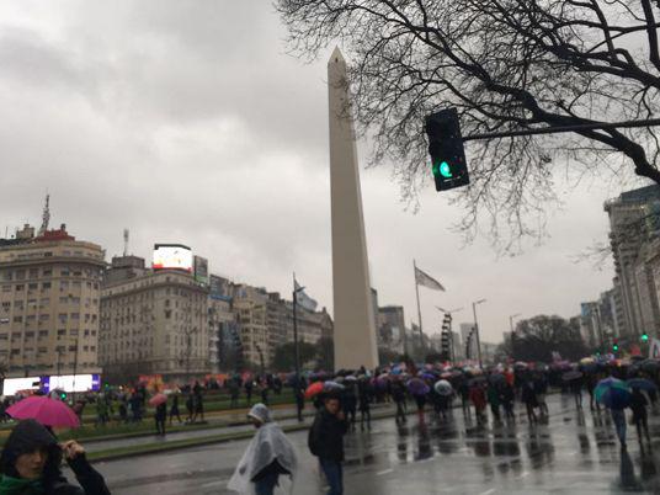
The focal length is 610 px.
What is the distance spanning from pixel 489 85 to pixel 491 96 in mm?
1296

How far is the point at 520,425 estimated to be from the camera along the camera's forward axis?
2186 centimetres

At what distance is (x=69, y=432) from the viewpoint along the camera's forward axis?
25.6m

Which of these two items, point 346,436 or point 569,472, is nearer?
point 569,472

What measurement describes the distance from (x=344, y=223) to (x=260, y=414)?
1232 inches

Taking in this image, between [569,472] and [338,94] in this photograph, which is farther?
[338,94]

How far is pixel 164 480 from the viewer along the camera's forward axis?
42.3 feet

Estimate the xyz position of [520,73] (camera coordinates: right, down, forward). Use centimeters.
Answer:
(376, -345, 1224)

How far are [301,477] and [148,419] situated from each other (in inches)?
1067

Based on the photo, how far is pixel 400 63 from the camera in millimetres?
12917

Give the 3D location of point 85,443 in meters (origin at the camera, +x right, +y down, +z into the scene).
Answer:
(-9.26, 7.44, 22.91)

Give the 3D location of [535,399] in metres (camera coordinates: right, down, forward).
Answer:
(7.79, 5.79, 23.52)

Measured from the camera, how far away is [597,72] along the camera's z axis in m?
11.6

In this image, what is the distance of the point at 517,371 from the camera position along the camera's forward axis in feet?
121

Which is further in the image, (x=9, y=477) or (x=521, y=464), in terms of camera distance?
(x=521, y=464)

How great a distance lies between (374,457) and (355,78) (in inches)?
355

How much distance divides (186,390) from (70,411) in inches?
2551

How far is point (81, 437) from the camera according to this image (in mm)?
23507

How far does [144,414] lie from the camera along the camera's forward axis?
123ft

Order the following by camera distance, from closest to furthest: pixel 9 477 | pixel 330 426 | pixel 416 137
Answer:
pixel 9 477, pixel 330 426, pixel 416 137

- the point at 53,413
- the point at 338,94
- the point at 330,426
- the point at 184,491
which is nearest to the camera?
the point at 53,413

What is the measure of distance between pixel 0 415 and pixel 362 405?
118 ft

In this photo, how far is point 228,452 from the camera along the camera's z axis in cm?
1820
